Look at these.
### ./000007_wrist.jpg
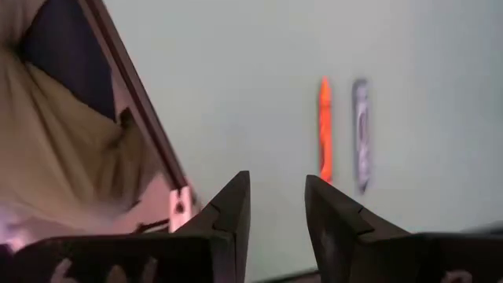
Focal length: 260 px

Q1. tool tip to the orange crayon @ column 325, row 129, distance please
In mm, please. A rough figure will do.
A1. It's 107 mm.

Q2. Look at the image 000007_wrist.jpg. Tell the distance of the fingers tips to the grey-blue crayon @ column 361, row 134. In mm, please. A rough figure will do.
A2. Close to 119 mm.

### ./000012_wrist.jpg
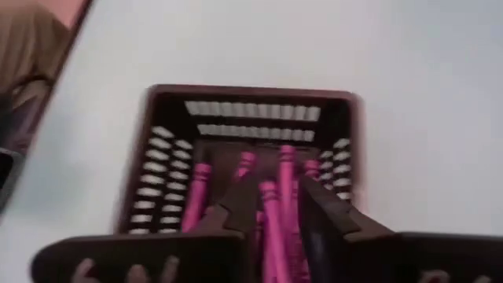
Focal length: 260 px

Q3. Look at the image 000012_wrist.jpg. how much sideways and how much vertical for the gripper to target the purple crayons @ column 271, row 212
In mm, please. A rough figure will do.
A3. 1 mm left and 34 mm down in the gripper frame.

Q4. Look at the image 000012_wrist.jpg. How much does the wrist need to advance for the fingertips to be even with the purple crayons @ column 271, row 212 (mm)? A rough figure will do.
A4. 30 mm more.

